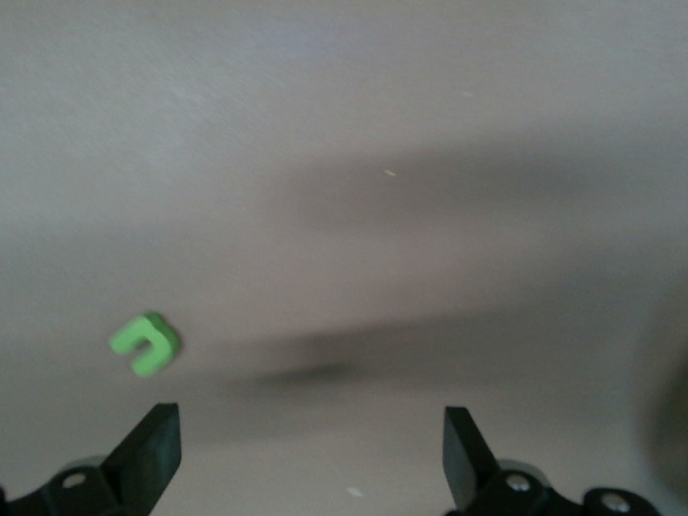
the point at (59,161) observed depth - 19.0 cm
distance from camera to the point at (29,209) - 19.6 cm
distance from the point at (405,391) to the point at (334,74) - 14.6 cm
